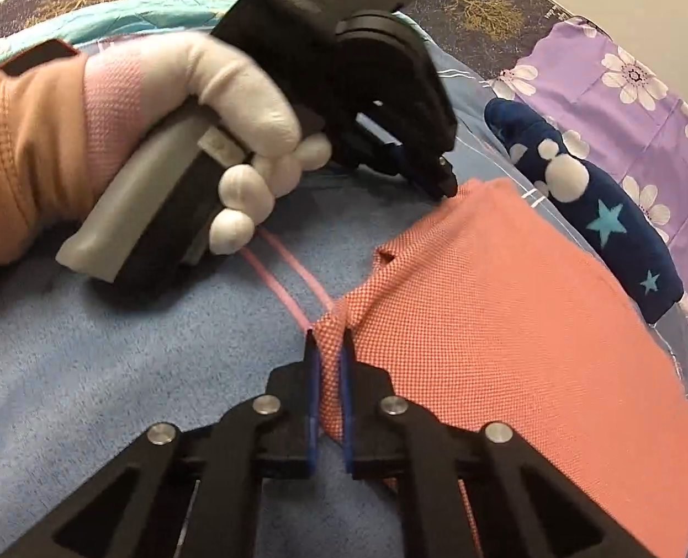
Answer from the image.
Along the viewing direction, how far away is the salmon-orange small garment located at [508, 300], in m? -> 0.171 m
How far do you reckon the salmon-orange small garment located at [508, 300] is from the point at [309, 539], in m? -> 0.150 m
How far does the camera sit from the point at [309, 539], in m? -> 0.080 m
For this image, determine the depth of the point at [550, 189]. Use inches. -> 14.5 in
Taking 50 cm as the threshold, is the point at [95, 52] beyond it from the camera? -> No
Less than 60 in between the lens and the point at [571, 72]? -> Yes
